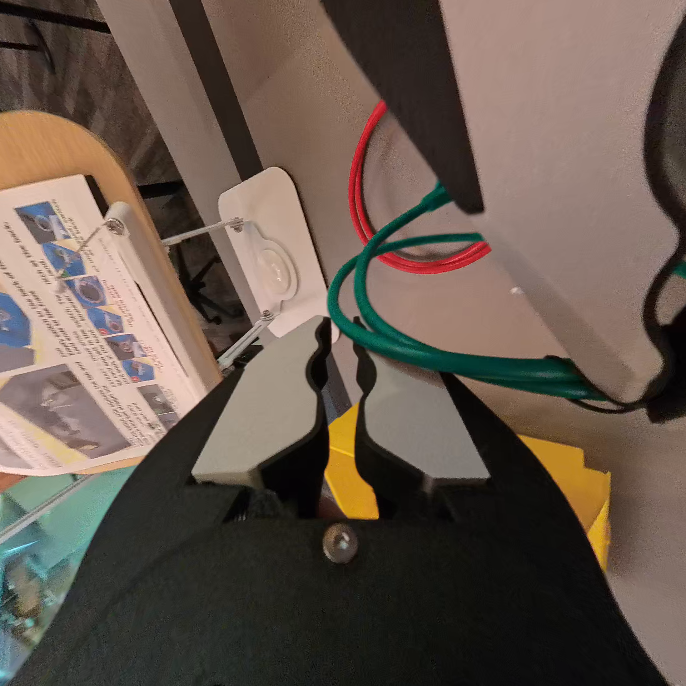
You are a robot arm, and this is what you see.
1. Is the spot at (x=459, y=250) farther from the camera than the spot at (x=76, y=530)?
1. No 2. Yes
1
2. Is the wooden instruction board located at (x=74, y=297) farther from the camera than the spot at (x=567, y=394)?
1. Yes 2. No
1
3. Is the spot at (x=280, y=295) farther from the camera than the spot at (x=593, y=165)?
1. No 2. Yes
2
